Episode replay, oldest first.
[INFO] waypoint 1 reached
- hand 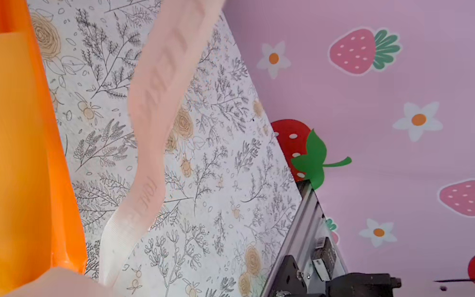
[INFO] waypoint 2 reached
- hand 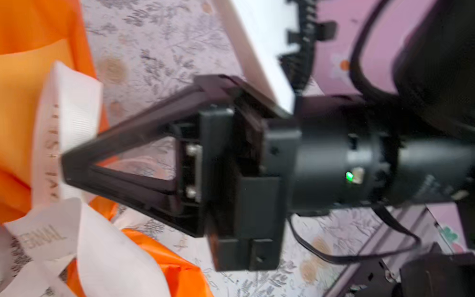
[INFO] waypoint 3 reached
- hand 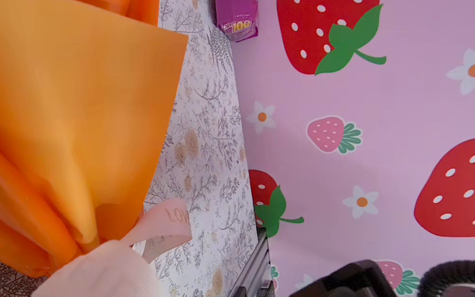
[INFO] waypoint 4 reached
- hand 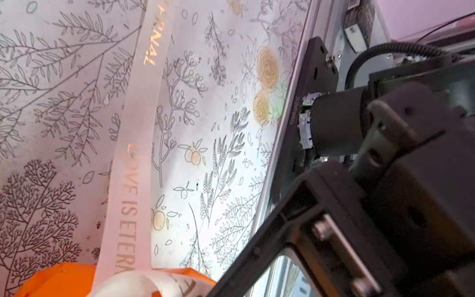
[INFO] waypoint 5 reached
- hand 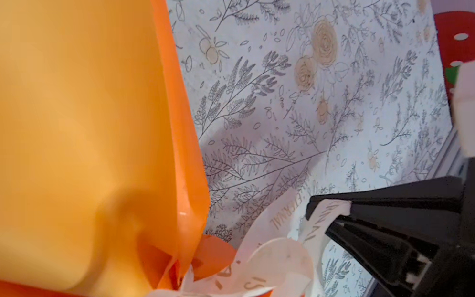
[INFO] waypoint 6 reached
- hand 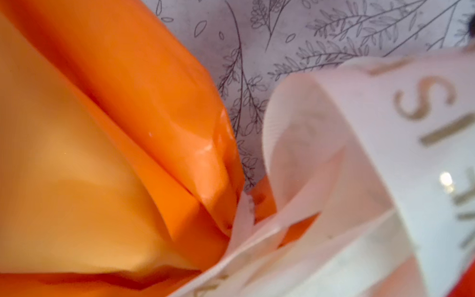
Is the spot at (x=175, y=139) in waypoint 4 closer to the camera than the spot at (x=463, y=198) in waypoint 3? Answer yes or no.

Yes

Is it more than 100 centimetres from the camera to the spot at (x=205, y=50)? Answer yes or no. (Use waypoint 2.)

No

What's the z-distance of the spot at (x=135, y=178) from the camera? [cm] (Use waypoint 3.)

17 centimetres

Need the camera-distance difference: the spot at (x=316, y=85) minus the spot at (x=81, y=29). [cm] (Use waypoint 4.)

22 centimetres

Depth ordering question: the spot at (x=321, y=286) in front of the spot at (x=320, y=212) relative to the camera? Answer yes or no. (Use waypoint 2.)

No

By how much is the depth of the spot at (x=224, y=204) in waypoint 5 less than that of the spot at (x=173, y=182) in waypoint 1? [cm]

12 centimetres

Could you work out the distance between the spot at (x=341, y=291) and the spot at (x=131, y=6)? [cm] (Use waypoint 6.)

9 centimetres

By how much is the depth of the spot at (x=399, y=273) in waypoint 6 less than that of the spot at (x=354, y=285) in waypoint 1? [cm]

32 centimetres

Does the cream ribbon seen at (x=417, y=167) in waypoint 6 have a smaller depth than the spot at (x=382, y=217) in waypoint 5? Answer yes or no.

Yes

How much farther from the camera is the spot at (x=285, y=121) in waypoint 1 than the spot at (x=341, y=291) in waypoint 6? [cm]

62 centimetres

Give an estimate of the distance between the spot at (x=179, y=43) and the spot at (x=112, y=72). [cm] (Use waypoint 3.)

4 centimetres

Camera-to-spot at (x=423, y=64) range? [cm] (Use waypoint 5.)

48 centimetres

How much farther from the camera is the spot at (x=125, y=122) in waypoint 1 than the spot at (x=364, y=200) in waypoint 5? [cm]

9 centimetres

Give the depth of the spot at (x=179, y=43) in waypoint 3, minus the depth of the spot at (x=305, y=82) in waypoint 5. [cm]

-14 centimetres

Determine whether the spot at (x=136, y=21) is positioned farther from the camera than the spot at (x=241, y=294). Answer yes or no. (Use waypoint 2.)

Yes

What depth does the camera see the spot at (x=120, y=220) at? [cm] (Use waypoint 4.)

18 centimetres

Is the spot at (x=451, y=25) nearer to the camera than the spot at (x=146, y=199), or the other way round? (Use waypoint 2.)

The spot at (x=451, y=25)

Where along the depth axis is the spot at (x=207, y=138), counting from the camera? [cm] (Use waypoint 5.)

22 centimetres

